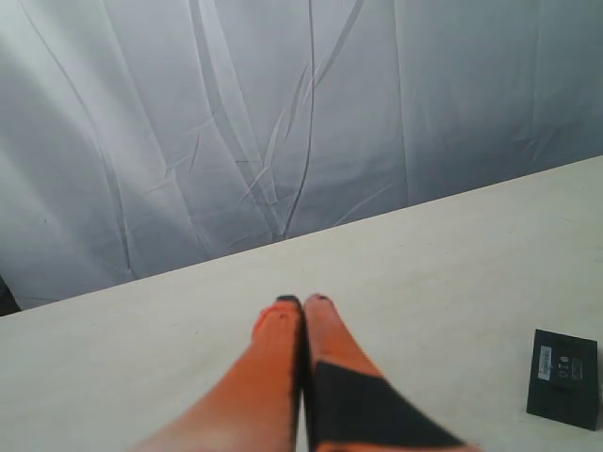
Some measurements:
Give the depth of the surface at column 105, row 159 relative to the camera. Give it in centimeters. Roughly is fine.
73cm
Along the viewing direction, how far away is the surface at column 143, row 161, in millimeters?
748mm
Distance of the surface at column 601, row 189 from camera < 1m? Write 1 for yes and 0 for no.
1
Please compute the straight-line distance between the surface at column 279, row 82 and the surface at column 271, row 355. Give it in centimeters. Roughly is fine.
69cm
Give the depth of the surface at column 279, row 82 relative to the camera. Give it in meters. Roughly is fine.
0.74m
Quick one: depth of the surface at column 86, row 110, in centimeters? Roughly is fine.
69cm
